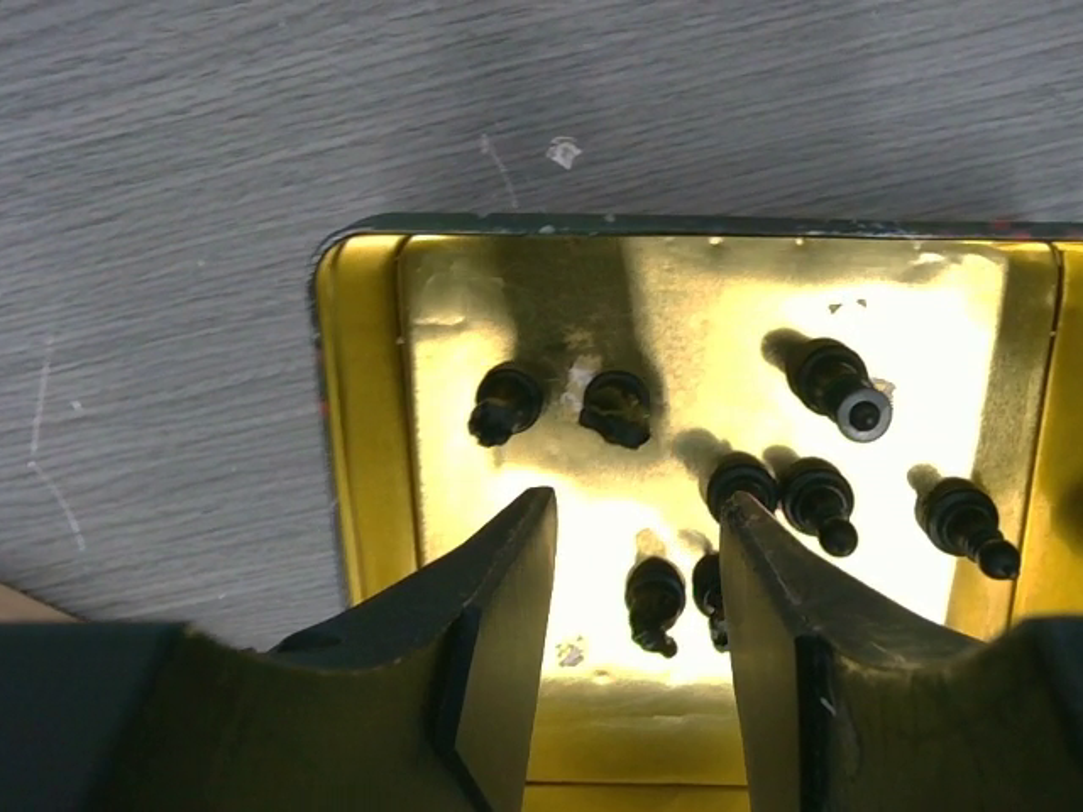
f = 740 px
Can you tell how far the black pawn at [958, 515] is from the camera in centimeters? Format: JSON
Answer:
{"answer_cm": 19}
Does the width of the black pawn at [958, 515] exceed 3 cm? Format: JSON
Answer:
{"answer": false}
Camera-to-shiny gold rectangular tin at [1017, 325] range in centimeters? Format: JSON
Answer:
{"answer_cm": 19}
